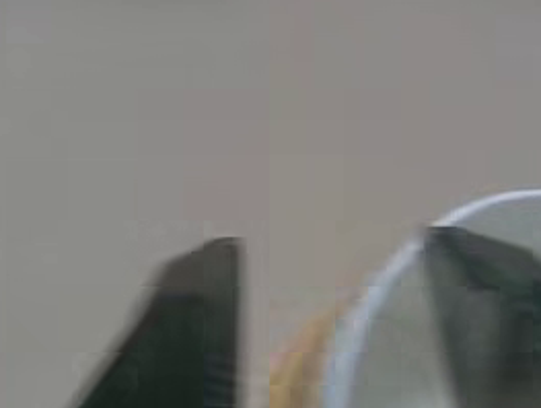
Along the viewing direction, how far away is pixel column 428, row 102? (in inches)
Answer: 9.0in.
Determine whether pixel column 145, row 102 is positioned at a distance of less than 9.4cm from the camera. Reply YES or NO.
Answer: NO.
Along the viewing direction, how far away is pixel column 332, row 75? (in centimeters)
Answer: 21.9cm.
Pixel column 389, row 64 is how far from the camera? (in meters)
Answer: 0.225m.
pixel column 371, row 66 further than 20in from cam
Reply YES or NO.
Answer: NO.
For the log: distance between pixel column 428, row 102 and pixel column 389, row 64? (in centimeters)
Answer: 1.5cm.
